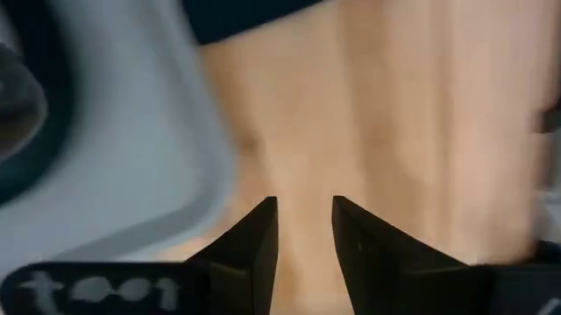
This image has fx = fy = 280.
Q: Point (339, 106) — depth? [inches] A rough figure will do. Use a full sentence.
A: Along the camera's viewing axis, point (339, 106) is 10 in out.
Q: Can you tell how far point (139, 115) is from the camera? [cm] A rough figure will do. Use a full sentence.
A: In this image, the depth of point (139, 115) is roughly 21 cm.
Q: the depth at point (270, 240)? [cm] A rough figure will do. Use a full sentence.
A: The distance between the lens and point (270, 240) is 8 cm.
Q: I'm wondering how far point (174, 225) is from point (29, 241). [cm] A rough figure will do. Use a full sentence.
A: The 3D distance between point (29, 241) and point (174, 225) comes to 11 cm.
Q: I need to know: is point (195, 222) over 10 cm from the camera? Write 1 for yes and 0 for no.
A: 1
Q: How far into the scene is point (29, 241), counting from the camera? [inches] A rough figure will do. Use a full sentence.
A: From the lens, point (29, 241) is about 9 in away.
